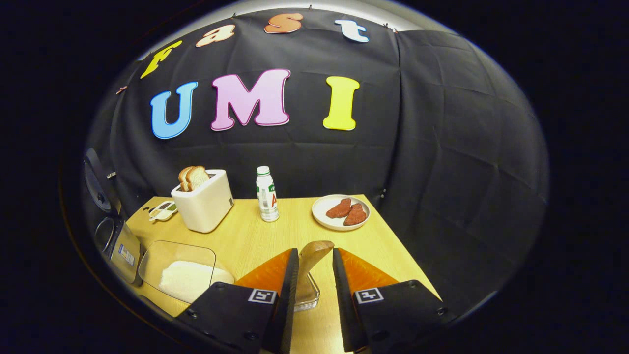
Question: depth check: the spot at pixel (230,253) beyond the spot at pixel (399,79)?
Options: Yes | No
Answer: No

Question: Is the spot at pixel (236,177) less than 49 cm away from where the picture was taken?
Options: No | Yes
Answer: No

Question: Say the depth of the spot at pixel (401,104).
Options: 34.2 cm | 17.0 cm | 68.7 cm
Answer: 68.7 cm

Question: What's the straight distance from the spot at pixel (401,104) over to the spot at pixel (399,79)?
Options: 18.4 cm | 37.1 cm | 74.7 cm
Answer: 18.4 cm

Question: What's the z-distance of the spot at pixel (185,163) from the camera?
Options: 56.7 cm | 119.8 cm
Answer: 56.7 cm

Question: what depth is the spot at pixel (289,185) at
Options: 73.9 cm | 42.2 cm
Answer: 73.9 cm

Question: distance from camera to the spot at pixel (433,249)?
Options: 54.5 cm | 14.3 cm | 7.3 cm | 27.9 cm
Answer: 54.5 cm

